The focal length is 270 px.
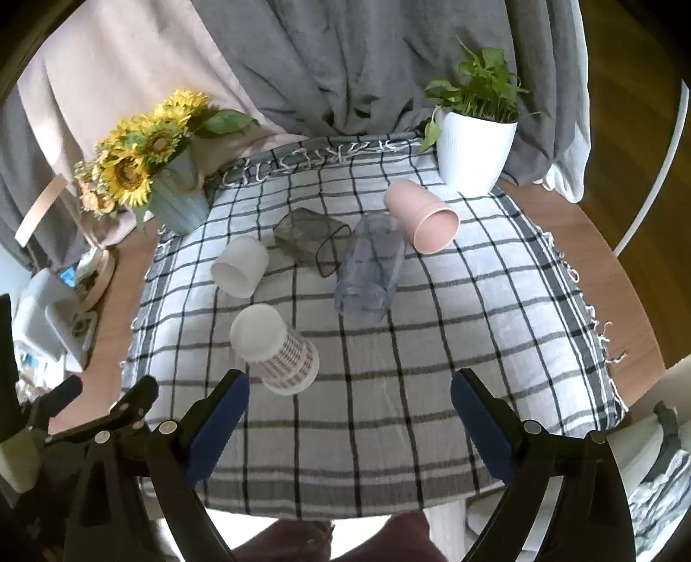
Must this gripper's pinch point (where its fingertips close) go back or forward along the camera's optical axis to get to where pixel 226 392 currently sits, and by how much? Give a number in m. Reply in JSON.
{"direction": "back", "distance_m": 0.040}

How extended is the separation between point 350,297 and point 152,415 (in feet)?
1.065

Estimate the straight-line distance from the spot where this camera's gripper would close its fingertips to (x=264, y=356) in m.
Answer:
0.111

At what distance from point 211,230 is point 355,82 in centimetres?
40.0

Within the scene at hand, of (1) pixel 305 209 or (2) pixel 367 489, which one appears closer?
(2) pixel 367 489

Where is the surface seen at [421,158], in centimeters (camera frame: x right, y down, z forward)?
(15.2, -29.2, 49.3)

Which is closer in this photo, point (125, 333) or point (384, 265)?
point (384, 265)

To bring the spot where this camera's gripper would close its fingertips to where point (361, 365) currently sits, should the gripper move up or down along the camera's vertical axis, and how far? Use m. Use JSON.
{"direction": "down", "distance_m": 0.040}

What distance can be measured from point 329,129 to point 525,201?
1.405 feet

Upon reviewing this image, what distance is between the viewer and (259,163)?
50.7 cm

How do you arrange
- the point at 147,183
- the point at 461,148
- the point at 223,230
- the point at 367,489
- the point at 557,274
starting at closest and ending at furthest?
the point at 367,489, the point at 147,183, the point at 557,274, the point at 461,148, the point at 223,230

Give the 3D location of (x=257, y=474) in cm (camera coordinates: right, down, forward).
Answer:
(-10.0, 19.3, 23.0)

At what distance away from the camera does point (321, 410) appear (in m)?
0.266

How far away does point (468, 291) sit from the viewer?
321mm

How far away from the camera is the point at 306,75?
356 millimetres

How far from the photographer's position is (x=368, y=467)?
22.7cm

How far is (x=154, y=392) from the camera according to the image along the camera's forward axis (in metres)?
0.138

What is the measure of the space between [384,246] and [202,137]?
457mm

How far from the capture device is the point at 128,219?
1.738 feet

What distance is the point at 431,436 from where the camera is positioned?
23.6 cm

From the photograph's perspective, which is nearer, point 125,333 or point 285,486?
point 285,486

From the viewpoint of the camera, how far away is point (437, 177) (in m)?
0.460

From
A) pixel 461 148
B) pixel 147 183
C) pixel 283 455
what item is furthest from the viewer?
pixel 461 148

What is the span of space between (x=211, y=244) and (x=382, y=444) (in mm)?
425

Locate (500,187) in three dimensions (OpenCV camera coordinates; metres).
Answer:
(0.301, -0.217, 0.436)

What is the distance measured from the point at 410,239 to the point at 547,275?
221 mm

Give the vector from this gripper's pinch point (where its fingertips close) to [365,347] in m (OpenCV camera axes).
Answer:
(0.017, 0.021, 0.170)
